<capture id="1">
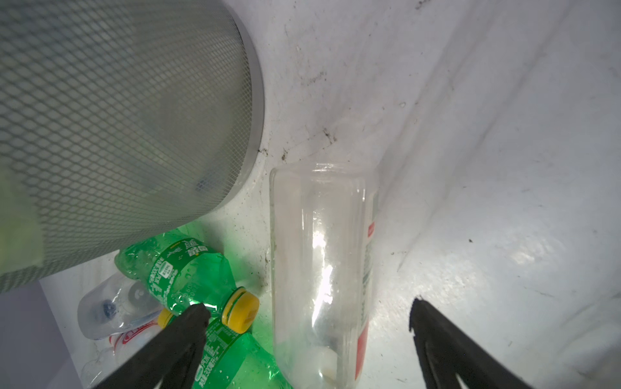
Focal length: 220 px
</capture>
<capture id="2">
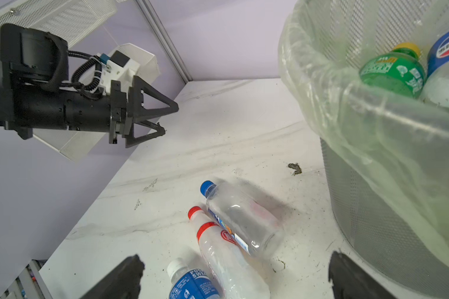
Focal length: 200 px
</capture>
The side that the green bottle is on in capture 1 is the left.
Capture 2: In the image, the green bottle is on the right.
